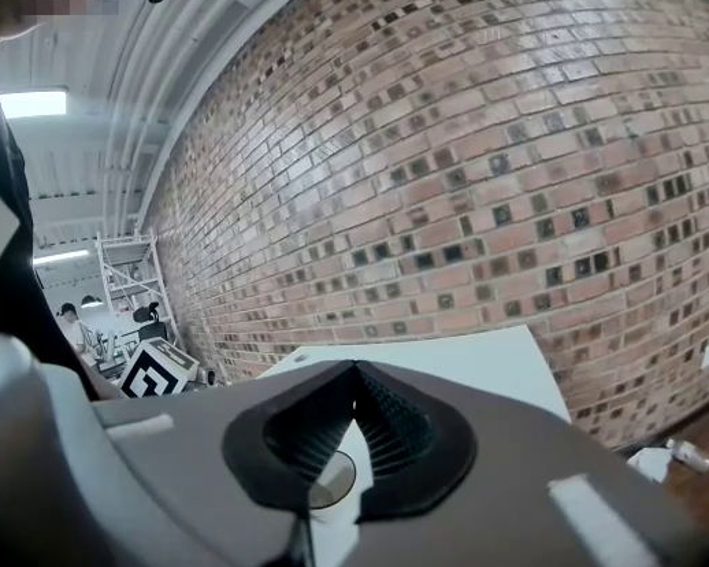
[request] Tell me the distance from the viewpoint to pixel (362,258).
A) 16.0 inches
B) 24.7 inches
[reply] B
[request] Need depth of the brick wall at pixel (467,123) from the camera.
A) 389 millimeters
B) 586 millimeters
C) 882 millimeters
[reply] A
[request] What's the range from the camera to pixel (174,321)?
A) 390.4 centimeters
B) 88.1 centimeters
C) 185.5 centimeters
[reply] C
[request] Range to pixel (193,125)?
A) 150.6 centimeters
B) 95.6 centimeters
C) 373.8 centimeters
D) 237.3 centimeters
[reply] B
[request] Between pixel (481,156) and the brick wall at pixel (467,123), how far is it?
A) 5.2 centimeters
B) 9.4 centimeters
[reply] B
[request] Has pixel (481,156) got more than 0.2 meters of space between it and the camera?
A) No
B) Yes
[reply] B
